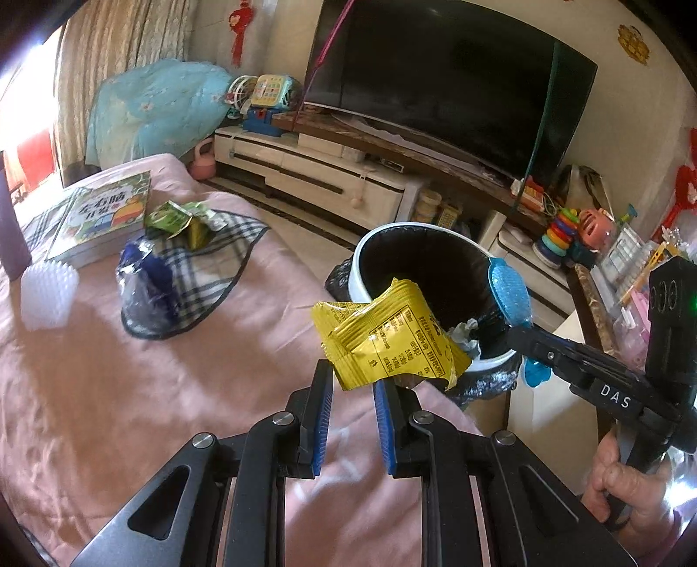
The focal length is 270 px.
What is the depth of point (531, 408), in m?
0.651
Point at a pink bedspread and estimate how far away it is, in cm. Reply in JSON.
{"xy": [129, 392], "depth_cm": 13.8}
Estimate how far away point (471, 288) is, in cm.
32.8
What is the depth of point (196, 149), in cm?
114.5
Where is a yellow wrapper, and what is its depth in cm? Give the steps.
Location: (393, 335)
Edges: (331, 362), (440, 328)
Apparent span = sqrt((440 - 331)^2 + (362 - 328)^2) = 114 px
True span ≈ 4.8 cm
Distance = focal length * true span / apparent span = 270 * 4.8 / 114 = 11.4 cm
